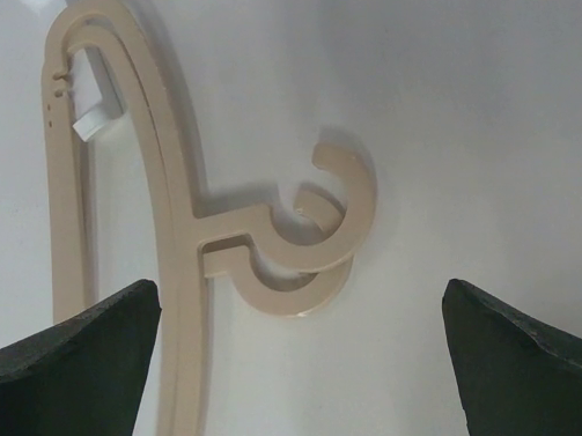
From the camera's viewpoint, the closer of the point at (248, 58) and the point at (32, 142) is the point at (248, 58).
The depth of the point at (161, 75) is 38.6 cm.
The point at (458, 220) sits 27.5 cm from the camera.
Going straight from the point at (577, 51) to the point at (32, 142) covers 41.0 cm.
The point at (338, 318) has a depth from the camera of 28.7 cm.
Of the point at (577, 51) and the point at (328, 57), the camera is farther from the point at (328, 57).
